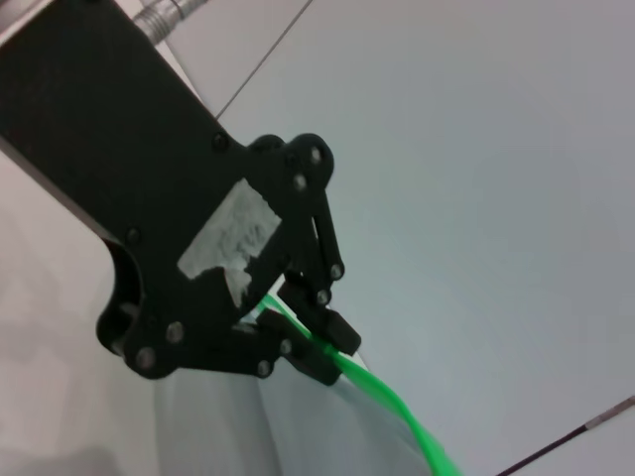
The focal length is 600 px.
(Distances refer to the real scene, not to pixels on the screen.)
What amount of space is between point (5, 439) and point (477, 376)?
0.304 meters

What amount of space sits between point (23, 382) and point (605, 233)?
0.346 meters

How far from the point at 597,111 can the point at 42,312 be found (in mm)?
357

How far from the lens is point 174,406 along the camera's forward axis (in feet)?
1.107

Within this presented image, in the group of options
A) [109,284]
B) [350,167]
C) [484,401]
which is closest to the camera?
[109,284]

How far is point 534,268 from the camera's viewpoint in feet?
1.365

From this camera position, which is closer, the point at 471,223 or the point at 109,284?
the point at 109,284

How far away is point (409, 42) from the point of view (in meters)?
0.497

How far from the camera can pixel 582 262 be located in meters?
0.397

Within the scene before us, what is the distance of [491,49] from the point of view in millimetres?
449

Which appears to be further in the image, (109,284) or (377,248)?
(377,248)

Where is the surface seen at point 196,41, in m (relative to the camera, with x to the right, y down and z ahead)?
(-0.137, -0.214, 0.651)

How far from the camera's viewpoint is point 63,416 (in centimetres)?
29.1

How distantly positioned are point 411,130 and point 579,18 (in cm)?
14.2

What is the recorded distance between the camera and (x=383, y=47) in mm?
512

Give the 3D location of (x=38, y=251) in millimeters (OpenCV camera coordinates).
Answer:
(-162, 7, 343)

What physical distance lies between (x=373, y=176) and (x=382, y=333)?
131 mm

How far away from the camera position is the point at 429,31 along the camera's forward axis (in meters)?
0.485

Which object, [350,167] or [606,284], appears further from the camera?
[350,167]

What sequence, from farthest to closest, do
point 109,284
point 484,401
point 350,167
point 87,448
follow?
point 350,167 > point 484,401 > point 109,284 > point 87,448

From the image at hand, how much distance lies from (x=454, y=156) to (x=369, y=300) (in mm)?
135

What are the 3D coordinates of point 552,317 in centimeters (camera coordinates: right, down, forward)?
(15.4, 5.3, 40.8)

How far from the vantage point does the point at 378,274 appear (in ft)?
1.612
